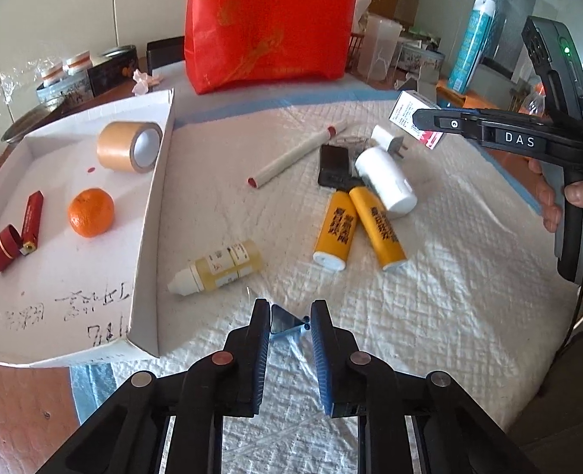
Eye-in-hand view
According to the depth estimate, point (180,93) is 0.36 m from the camera.
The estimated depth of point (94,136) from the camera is 0.27 m.
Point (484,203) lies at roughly 0.26 m from the camera.
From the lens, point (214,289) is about 0.16 m away.
